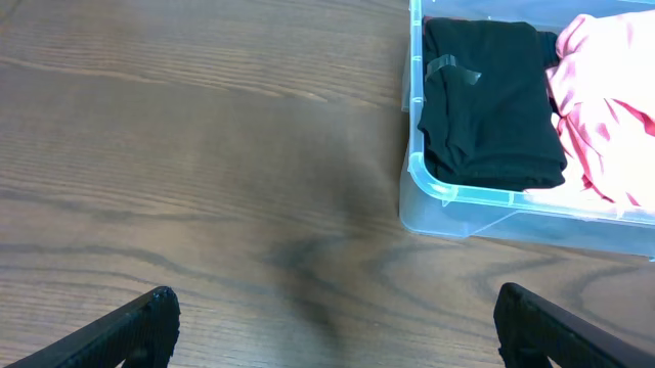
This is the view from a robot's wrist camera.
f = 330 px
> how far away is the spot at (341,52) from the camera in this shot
49 cm.
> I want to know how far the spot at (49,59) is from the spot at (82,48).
4 cm.
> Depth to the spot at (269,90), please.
45 cm.
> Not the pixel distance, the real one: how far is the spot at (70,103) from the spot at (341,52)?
37 cm.
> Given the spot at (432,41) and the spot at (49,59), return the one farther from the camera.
The spot at (49,59).
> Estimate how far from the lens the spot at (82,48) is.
48 cm.
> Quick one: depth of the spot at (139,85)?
45 cm.
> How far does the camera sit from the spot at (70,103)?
43 cm.
